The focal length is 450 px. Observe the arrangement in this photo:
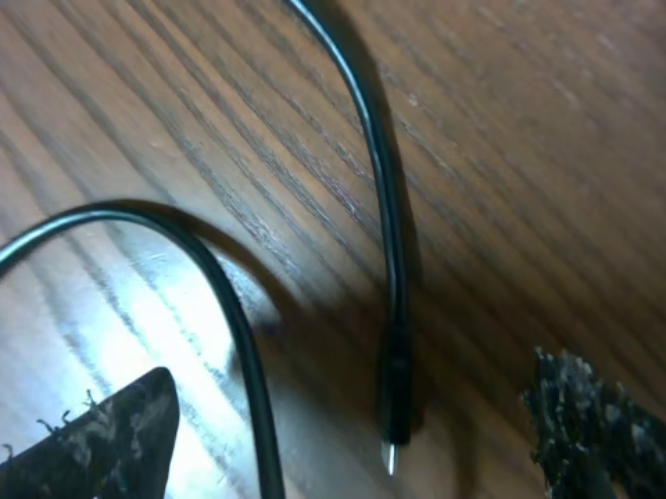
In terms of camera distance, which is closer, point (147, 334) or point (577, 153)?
point (577, 153)

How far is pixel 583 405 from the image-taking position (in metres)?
0.079

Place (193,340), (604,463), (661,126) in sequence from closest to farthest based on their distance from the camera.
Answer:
(604,463)
(661,126)
(193,340)

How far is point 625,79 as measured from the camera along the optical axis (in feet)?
0.300

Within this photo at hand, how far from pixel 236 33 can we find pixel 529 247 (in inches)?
3.26

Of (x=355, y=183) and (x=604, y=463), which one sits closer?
(x=604, y=463)

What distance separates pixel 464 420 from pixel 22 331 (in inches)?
4.62

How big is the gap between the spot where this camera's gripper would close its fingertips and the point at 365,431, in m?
0.017

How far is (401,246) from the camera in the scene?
101 mm

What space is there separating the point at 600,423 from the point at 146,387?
0.085m

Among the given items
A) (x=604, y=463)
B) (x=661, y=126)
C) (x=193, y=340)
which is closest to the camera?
(x=604, y=463)

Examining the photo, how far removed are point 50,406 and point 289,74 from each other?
0.356 feet

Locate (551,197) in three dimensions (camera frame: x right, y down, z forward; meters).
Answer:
(0.047, -0.011, 0.096)

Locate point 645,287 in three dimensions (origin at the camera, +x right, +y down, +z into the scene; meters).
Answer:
(0.067, 0.008, 0.094)

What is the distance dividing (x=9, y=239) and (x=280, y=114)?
0.082 metres

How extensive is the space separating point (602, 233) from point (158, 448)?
103 mm

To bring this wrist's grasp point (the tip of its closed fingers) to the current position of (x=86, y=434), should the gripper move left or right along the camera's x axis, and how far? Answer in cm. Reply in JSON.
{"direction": "left", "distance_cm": 4.3}

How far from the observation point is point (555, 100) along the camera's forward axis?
0.094m

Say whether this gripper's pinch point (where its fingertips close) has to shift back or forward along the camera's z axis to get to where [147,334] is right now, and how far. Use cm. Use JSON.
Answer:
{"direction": "forward", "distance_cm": 2.1}

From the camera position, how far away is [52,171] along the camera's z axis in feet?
0.384

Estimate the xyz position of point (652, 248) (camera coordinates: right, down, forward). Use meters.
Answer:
(0.068, 0.000, 0.093)

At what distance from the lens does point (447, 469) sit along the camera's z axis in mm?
105

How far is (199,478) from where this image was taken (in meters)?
0.117

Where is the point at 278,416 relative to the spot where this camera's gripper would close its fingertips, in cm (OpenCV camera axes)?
(-1.5, 0.7, 1.7)

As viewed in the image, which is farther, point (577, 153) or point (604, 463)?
point (577, 153)

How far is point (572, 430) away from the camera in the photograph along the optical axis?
0.261 feet

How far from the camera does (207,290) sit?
112mm
